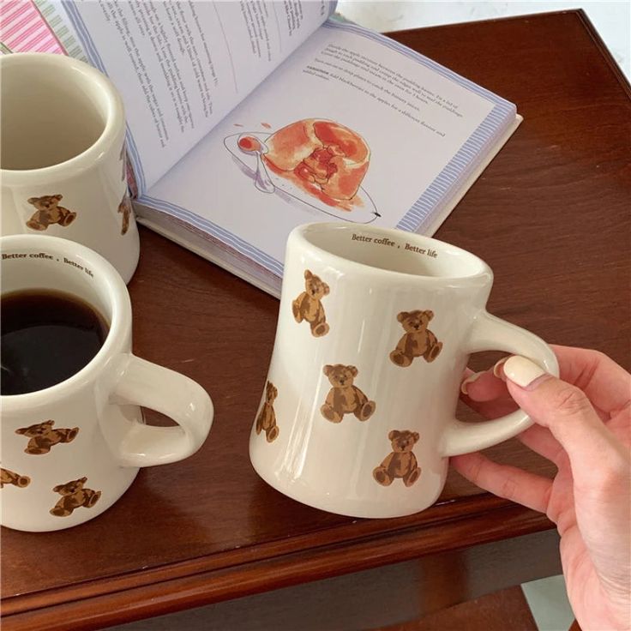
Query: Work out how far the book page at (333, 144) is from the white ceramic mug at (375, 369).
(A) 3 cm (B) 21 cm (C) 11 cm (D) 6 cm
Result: (B) 21 cm
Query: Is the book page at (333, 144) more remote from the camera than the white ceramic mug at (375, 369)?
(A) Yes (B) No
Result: (A) Yes
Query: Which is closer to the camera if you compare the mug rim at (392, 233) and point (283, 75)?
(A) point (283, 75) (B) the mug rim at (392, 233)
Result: (B) the mug rim at (392, 233)
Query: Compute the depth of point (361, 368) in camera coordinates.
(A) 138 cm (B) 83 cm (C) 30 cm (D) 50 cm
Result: (D) 50 cm
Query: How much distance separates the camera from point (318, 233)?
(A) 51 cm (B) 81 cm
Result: (A) 51 cm
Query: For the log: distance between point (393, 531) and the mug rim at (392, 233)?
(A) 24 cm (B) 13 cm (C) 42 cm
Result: (B) 13 cm
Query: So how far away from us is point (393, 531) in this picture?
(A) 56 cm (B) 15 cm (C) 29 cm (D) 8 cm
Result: (A) 56 cm
